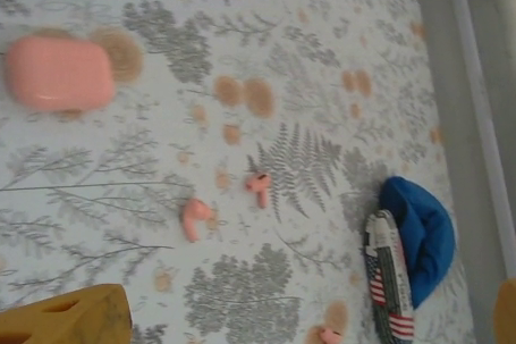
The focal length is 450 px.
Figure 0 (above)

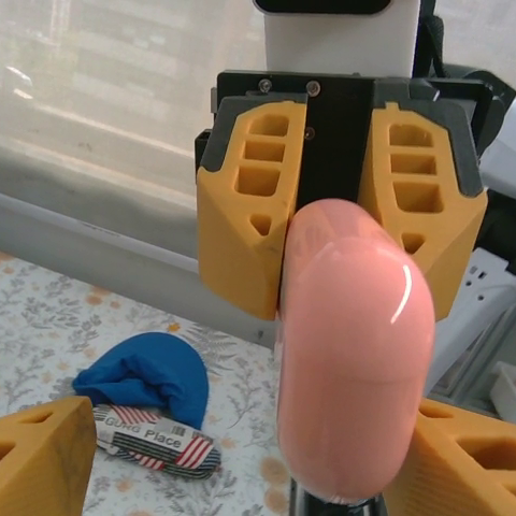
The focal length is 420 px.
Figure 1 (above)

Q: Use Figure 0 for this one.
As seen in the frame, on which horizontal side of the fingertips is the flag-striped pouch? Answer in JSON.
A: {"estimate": "right"}
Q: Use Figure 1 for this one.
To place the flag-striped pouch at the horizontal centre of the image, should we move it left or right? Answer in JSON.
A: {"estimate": "right"}
